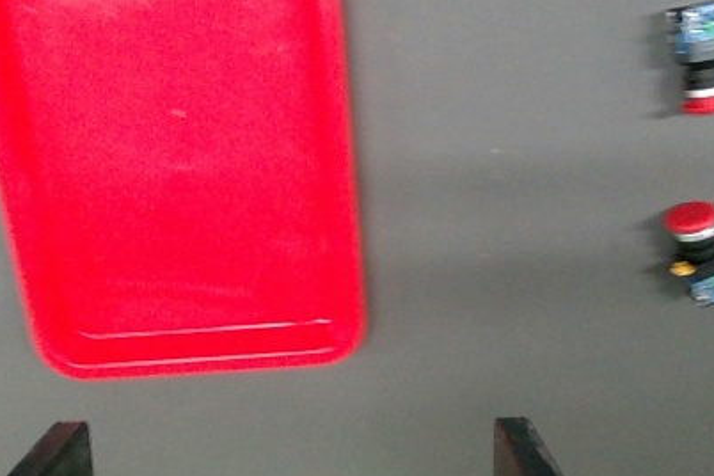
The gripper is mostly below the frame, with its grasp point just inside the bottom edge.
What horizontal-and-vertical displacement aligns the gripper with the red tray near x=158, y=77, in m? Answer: 0.126 m to the left, 0.127 m up
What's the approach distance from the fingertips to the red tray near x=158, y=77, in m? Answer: ~0.364 m
